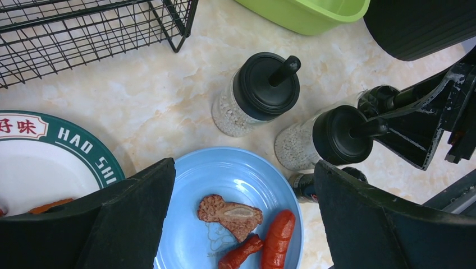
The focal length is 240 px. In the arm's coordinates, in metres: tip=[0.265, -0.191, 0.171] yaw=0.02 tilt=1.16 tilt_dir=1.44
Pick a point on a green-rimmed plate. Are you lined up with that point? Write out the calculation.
Green-rimmed plate: pixel (58, 165)
Going straight down, the gripper lands at: (198, 181)
Gap right in the image ≈ -0.142 m
Gap up in the image ≈ 0.012 m
Image right, in the arm's axes = (cos(yaw), sin(yaw)) = (cos(0.02), sin(0.02)) = (1.000, 0.020)
Image up, in the arm's axes = (-sin(yaw), cos(yaw)) = (-0.020, 1.000)
Move = gap right × image right + gap up × image up = -0.142 × (1.000, 0.020) + 0.012 × (-0.020, 1.000) = (-0.142, 0.009) m
Goal = tip + move = (0.265, -0.191) + (-0.142, 0.009) = (0.123, -0.182) m
Distance to move = √((-0.142)² + 0.009²) = 0.142 m
Lined up (within 0.02 m)? 0.142 ≥ 0.02, so no
